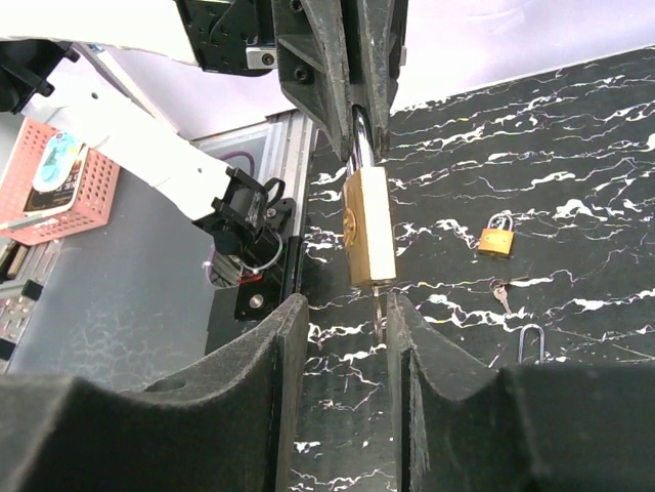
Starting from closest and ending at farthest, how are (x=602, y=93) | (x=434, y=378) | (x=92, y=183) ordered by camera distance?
(x=434, y=378) < (x=602, y=93) < (x=92, y=183)

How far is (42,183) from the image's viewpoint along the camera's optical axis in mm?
908

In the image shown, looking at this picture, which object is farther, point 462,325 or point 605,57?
point 605,57

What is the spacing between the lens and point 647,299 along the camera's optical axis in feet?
1.381

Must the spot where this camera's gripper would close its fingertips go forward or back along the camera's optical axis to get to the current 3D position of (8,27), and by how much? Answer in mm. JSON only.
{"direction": "forward", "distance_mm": 207}

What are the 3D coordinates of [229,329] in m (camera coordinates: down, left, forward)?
(0.113, 0.130, 0.613)

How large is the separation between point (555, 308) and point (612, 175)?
0.191 meters

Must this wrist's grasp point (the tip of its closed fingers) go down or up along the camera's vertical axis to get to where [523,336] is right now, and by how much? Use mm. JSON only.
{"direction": "down", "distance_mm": 76}

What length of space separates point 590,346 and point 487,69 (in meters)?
0.481

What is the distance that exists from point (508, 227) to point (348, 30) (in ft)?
1.370

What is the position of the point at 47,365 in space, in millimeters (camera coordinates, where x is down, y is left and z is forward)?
(184, 429, 719)

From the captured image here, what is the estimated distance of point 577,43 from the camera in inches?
25.64

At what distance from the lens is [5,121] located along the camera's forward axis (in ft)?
7.807

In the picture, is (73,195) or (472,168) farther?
(73,195)

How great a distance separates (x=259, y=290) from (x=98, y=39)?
357 mm

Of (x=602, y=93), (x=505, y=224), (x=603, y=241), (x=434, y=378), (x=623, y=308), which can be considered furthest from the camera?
(x=602, y=93)

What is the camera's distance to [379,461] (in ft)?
1.457

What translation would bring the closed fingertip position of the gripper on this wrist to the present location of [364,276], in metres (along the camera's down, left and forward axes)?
(-0.008, -0.007, 0.008)

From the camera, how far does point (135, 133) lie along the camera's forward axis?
47.1 cm

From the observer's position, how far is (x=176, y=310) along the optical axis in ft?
2.208

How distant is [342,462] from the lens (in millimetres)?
459

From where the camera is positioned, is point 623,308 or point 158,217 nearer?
point 623,308

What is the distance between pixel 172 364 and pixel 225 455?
60.1 centimetres

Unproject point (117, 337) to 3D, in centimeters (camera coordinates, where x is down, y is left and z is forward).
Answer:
(13.8, 31.3, 69.2)

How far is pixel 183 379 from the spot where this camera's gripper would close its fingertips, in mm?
76

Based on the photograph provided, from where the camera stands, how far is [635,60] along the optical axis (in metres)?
0.586

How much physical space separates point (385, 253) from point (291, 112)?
2.385 ft
